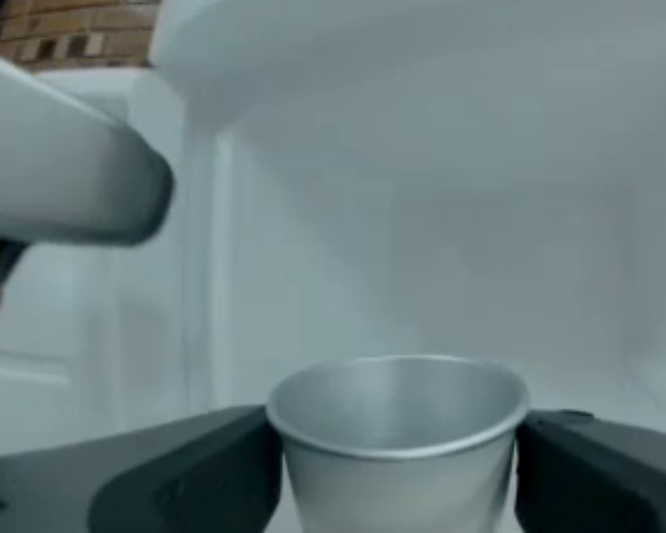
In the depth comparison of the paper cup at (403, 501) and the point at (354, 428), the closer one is the paper cup at (403, 501).
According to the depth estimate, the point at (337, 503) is 7 cm from the camera.
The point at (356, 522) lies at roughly 7 cm from the camera.
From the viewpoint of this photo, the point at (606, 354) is 23 cm away.
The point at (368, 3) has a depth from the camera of 12 cm.
